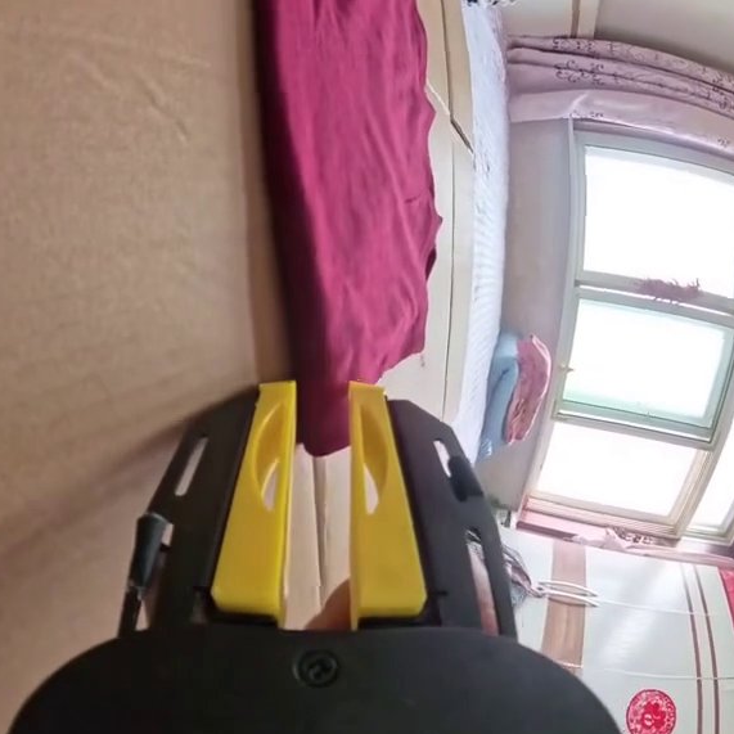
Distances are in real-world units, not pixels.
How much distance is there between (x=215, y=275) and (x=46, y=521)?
174 mm

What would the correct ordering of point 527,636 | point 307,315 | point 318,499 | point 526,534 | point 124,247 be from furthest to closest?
point 526,534 → point 527,636 → point 318,499 → point 307,315 → point 124,247

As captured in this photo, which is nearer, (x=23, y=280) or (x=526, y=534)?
(x=23, y=280)

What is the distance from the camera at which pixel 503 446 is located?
307.7cm

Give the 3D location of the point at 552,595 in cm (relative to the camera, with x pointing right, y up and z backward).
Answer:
(163.6, -188.4, -249.9)

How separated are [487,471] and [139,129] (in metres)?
4.126

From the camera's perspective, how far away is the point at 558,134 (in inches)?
105.30

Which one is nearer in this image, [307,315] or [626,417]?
[307,315]

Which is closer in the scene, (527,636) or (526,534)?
(527,636)

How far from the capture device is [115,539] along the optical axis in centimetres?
15.7

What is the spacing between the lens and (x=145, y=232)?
16.3 cm

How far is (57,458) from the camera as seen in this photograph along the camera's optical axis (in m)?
0.127

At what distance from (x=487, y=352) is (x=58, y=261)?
260.8 centimetres

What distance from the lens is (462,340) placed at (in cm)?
120.6

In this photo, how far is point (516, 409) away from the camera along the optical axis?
2.890 meters

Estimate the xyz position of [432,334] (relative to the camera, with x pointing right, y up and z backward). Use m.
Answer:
(0.149, 0.073, -0.810)

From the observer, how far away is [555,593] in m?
2.505

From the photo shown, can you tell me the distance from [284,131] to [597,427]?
4.197 metres

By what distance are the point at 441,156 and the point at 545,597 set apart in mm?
3267

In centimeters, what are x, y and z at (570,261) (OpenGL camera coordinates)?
(191.0, 98.3, -305.9)

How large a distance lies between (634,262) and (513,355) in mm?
1765

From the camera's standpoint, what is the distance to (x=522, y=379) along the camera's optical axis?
2836 mm

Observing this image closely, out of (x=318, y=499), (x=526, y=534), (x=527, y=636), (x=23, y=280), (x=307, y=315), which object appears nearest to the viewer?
(x=23, y=280)
